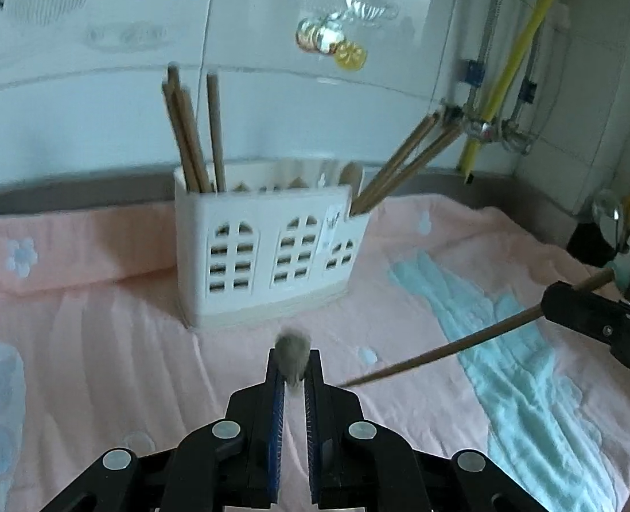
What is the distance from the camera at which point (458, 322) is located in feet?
1.342

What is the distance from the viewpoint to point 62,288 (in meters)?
0.312

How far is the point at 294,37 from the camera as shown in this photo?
0.339m

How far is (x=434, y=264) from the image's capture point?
1.706 ft

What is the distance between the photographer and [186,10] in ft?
0.887

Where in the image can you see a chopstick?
[292, 353]

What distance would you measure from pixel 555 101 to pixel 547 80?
4.5 cm

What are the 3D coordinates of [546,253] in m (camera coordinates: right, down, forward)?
(0.418, -0.008, 0.540)

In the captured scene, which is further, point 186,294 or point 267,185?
point 267,185

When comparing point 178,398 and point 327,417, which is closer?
point 327,417

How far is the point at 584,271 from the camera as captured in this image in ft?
1.586

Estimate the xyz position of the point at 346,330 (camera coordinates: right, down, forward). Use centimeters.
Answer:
(3.4, 7.8, 36.3)

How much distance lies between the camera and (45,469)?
0.164 meters

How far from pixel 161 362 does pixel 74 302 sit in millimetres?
126

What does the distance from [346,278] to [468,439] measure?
220mm

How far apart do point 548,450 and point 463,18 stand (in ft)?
1.851

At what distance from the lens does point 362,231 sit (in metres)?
0.375

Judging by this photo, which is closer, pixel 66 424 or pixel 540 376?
pixel 66 424
